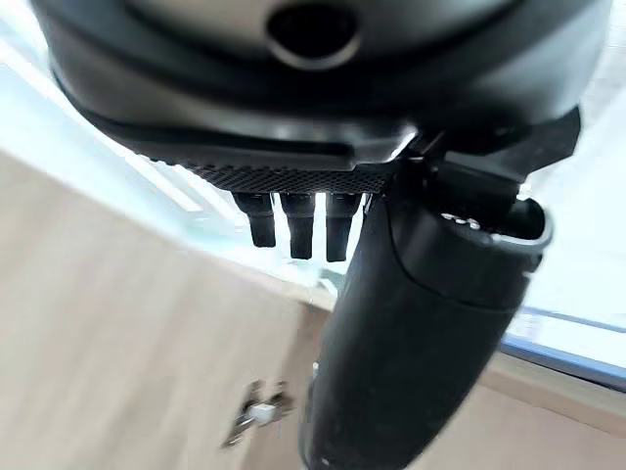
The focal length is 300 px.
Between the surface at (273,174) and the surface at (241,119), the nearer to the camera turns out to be the surface at (241,119).
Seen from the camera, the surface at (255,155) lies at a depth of 59 millimeters.
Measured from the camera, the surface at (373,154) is 60 millimeters away.
